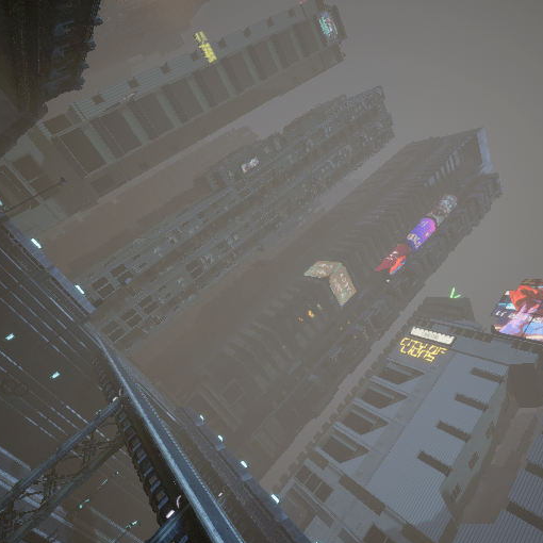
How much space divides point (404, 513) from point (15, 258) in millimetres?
55793

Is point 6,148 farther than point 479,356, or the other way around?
point 479,356

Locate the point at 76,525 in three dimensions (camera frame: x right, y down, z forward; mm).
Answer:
(-18534, 24343, 32645)

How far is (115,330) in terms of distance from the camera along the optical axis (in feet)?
168

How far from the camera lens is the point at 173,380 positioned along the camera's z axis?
66947 millimetres

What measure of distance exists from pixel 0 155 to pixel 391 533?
6401 centimetres

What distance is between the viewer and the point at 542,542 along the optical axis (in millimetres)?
35033

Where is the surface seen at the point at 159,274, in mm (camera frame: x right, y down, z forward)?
(-17557, 619, 55464)

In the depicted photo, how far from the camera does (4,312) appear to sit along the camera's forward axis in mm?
32841

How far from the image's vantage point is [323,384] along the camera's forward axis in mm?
68743

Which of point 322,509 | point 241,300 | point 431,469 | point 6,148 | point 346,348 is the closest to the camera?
point 6,148

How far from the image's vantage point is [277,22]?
6788 cm

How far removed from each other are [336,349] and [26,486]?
187 ft

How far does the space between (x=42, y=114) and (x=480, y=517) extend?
4217 inches

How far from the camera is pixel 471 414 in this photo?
5086 centimetres

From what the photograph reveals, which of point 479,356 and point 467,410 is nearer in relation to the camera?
point 467,410

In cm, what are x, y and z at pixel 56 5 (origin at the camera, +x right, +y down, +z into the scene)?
(-927, -1152, 1626)

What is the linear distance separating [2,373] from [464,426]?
5942cm

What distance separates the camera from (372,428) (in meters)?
58.2

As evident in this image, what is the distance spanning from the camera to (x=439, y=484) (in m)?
45.1

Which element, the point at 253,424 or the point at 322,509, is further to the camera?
the point at 253,424

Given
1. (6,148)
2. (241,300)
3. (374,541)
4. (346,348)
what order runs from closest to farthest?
(6,148), (374,541), (346,348), (241,300)

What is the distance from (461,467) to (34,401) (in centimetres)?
5637
